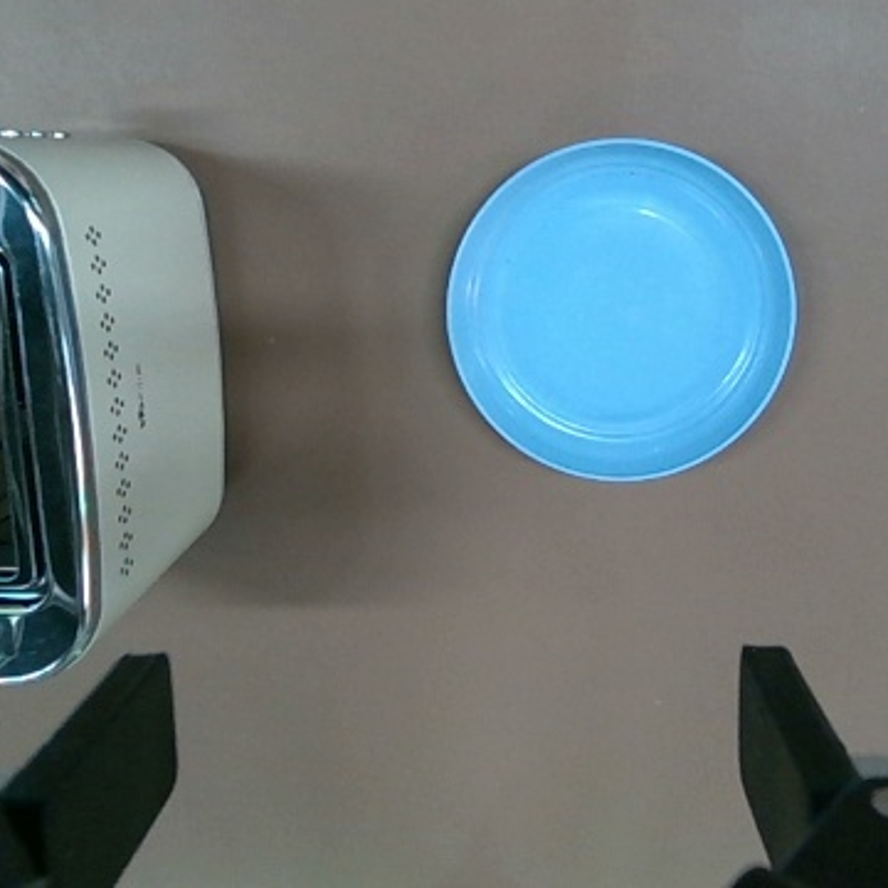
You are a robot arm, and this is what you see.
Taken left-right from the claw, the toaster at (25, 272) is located one hundred ninety-eight millimetres left.
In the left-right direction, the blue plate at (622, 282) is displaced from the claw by sixty-eight millimetres right.
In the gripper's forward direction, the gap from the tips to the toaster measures two hundred thirty-nine millimetres.
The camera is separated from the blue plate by five hundred fifty-nine millimetres.
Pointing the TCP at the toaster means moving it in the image up.
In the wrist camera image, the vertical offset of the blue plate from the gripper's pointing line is forty-two millimetres up.
